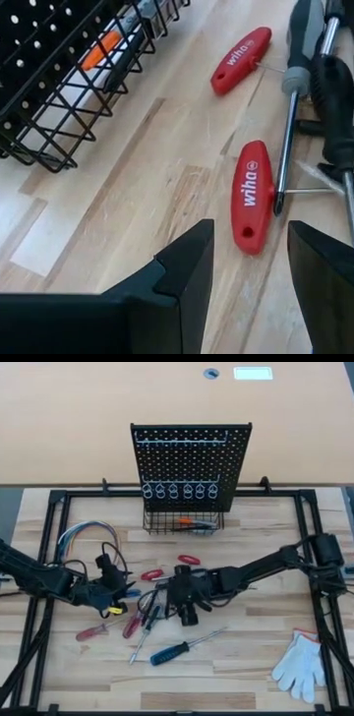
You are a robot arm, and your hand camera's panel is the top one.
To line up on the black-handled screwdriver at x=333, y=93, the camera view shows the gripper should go up.
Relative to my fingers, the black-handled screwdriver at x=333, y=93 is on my right.
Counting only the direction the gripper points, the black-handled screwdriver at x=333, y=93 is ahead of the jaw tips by 11 cm.
